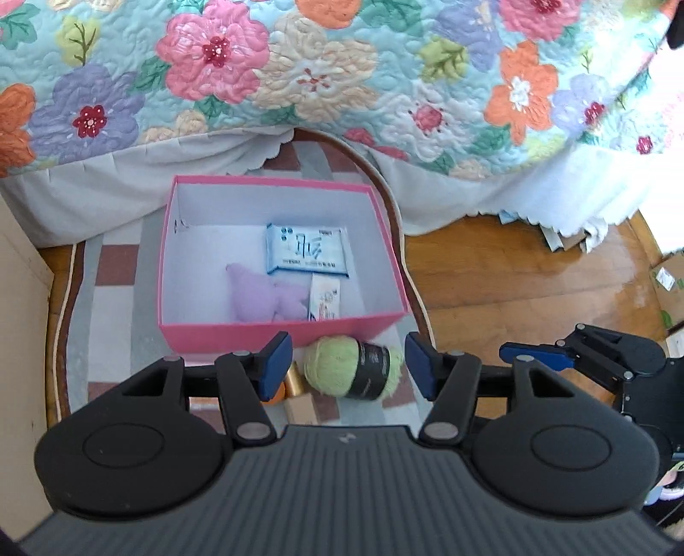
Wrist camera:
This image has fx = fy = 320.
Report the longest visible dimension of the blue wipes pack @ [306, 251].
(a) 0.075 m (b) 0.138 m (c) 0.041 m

b

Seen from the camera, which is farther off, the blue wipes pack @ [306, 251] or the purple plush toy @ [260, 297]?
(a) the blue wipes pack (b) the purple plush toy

a

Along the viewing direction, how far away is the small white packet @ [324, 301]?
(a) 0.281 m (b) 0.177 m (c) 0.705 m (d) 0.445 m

d

